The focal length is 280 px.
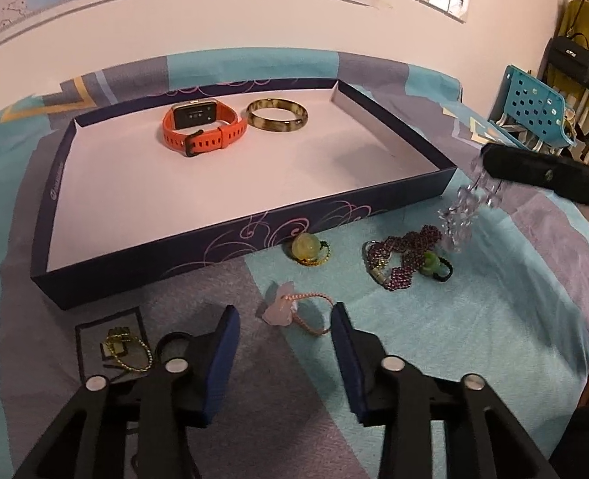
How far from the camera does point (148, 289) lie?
12.9 centimetres

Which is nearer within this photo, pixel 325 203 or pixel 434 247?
pixel 325 203

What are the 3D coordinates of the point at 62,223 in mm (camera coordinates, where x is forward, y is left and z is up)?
(135, 149, 10)

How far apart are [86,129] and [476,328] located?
1.149 feet

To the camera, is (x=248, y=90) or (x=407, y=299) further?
(x=248, y=90)

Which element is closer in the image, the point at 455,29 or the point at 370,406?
the point at 370,406

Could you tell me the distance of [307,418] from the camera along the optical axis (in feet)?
0.339

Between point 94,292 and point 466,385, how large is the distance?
0.526 ft

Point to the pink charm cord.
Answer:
(294, 313)

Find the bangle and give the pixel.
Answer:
(277, 115)

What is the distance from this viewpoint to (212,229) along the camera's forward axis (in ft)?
0.410

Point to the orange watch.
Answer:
(201, 128)

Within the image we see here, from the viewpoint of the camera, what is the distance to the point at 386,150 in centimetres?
25.5

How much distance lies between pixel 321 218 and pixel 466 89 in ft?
2.320

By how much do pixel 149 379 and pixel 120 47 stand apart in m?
0.363

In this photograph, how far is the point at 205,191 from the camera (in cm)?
17.9

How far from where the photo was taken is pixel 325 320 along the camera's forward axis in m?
0.136

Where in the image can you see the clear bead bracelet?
(462, 208)

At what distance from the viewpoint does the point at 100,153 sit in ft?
0.634

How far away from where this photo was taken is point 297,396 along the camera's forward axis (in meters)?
0.110

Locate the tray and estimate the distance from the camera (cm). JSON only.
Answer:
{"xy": [396, 146], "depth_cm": 25.4}

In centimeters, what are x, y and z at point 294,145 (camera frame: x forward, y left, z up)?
(23.1, 0.0, 8.0)
